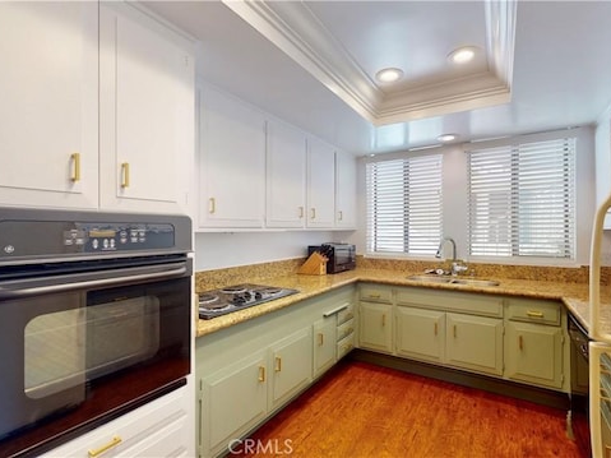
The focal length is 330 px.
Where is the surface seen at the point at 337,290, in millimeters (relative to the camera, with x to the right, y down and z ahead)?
(288, 531, 2843)

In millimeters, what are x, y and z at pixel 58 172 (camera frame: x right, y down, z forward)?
(-758, -173, 1088)

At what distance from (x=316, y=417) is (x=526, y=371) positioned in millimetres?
1597

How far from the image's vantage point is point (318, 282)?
2836mm

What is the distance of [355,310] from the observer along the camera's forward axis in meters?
3.11

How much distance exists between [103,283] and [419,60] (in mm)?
2032

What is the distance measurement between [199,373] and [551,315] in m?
2.37

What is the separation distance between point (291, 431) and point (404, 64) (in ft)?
8.12

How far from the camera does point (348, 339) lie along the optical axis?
2.99 m

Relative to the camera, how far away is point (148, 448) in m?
1.29

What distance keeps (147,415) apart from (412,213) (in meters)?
2.96

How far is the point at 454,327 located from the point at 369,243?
1402 mm

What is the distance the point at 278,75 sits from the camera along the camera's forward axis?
6.11ft

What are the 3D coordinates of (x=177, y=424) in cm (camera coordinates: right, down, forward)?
(-51, 80, 139)

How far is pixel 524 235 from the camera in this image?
113 inches

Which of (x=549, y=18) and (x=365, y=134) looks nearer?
(x=549, y=18)

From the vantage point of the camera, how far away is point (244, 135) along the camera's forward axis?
2262mm

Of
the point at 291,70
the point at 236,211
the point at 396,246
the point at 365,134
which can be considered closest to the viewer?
the point at 291,70

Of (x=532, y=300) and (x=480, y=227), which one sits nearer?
(x=532, y=300)

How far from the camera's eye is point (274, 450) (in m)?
1.99

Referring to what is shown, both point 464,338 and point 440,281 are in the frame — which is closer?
point 464,338

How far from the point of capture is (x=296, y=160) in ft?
9.23

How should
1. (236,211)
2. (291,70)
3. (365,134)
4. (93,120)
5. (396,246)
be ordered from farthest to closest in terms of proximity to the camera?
(396,246) → (365,134) → (236,211) → (291,70) → (93,120)
